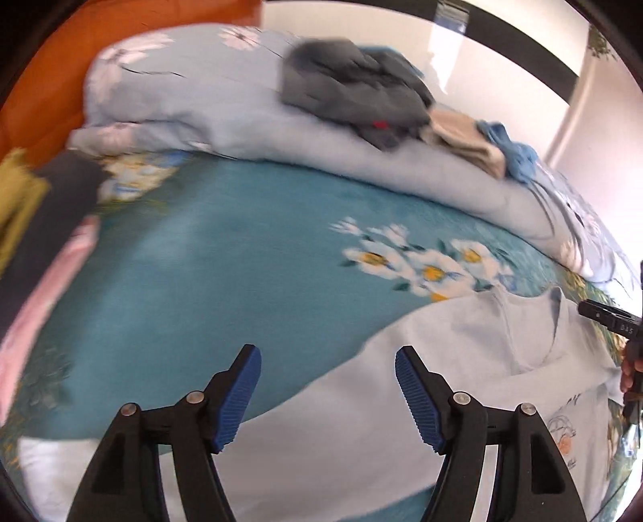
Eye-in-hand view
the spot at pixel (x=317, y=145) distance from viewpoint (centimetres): 29.3
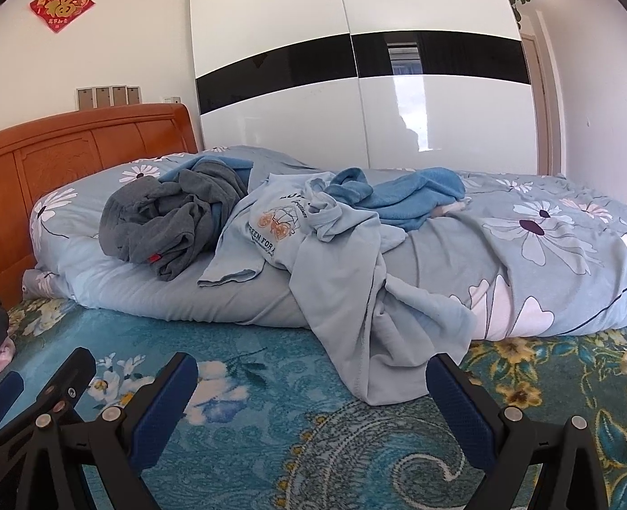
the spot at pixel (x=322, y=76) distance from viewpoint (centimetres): 133.0
